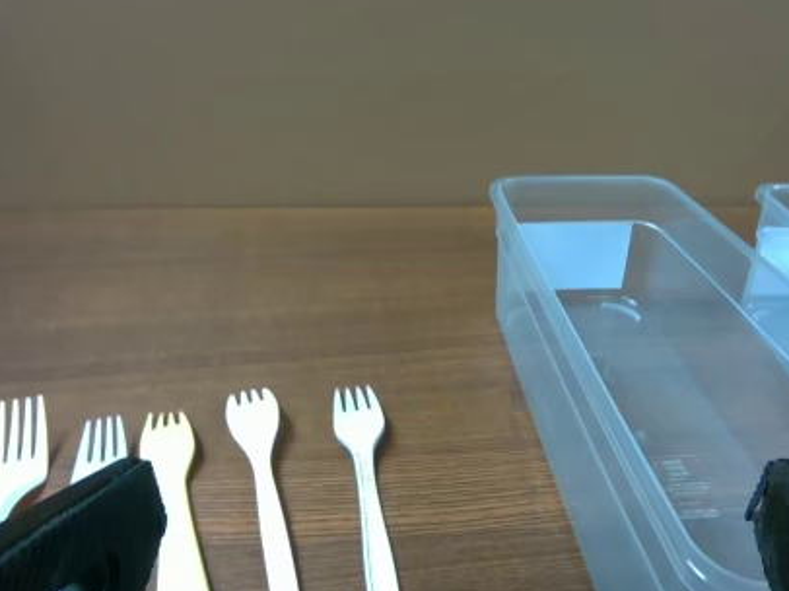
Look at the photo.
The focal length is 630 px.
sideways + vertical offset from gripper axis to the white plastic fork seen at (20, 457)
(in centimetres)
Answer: Left 23.2 centimetres / down 16.1 centimetres.
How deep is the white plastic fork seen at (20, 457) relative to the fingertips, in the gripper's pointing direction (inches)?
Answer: 7.0 inches.
